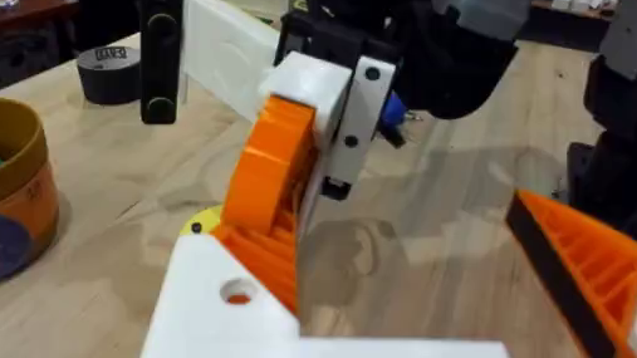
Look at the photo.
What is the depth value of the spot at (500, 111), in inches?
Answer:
25.3 in
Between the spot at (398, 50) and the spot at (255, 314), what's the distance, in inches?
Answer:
6.2 in
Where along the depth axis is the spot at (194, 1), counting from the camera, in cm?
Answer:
27.8 cm
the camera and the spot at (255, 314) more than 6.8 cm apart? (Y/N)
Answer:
Y
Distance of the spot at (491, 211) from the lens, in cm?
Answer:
46.0 cm
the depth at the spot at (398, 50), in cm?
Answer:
23.1 cm
